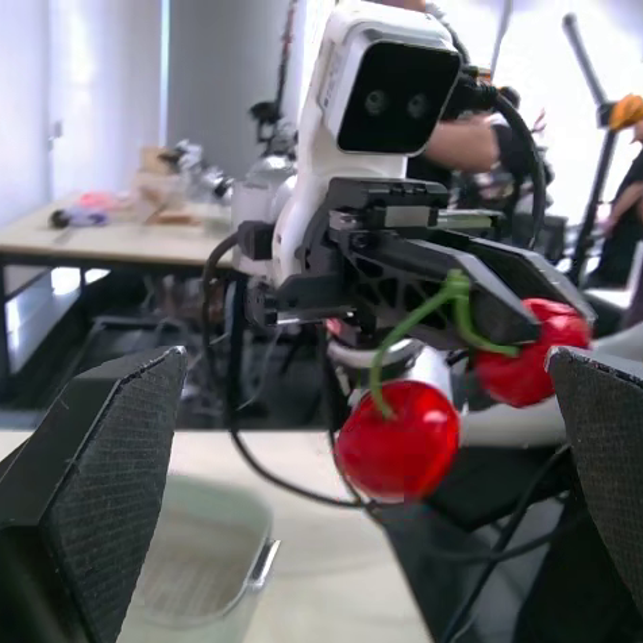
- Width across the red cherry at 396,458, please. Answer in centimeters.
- 2.9 centimeters
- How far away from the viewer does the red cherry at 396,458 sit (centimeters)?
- 14.0 centimeters
